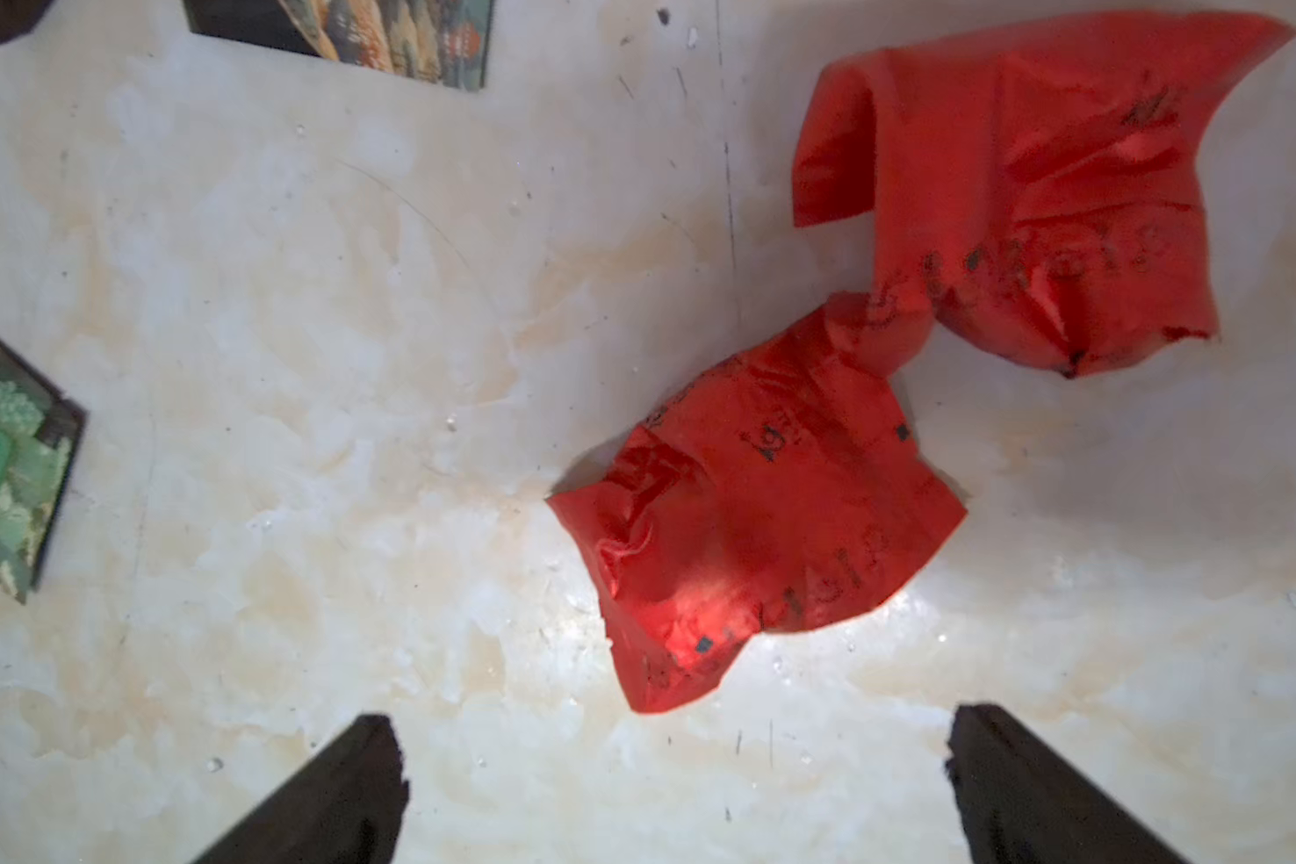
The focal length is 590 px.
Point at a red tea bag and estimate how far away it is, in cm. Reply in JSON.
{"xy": [1015, 142], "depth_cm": 9.1}
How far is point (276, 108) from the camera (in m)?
0.159
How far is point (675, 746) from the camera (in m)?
0.164
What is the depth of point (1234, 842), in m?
0.134
